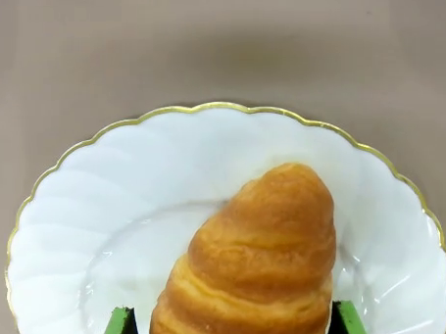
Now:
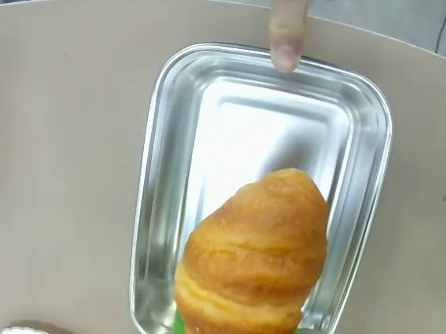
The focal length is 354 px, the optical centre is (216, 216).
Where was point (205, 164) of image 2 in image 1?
out of view
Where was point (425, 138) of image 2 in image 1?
out of view
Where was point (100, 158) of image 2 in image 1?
out of view
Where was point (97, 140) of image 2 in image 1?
out of view
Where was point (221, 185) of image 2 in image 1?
out of view
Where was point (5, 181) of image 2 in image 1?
out of view
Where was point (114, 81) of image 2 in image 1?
out of view
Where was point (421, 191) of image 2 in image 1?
out of view
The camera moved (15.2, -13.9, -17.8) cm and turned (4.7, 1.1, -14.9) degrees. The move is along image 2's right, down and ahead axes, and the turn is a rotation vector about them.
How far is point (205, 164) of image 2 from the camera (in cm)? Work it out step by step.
In image 1: out of view, so can't triangulate
Estimated depth ≈ 23.9 cm
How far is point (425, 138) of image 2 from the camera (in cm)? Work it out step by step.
In image 1: out of view, so can't triangulate
Estimated depth ≈ 20.8 cm
